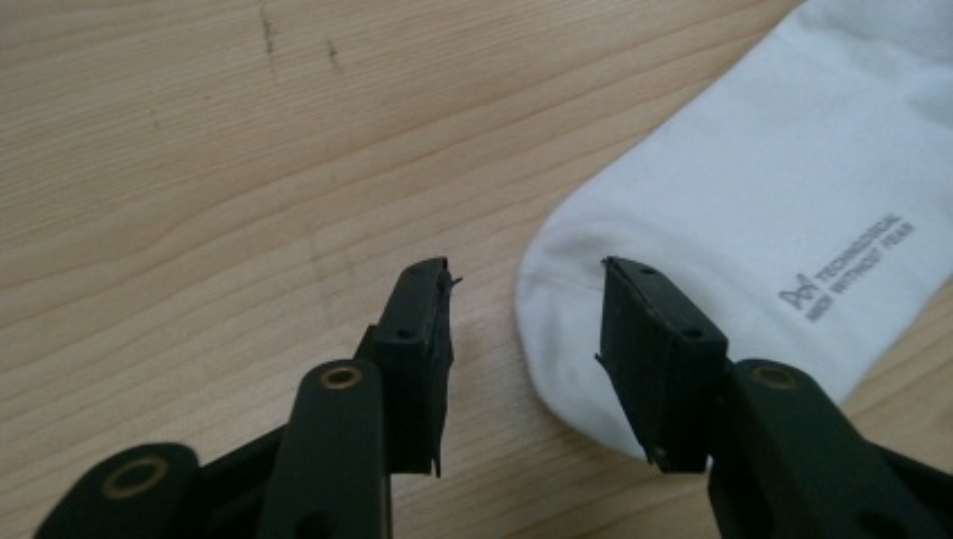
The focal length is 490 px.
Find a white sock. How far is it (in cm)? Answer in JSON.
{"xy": [778, 198], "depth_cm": 13.8}
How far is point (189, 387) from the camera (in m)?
0.13
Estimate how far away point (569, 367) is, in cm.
11.1
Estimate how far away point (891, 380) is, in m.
0.12
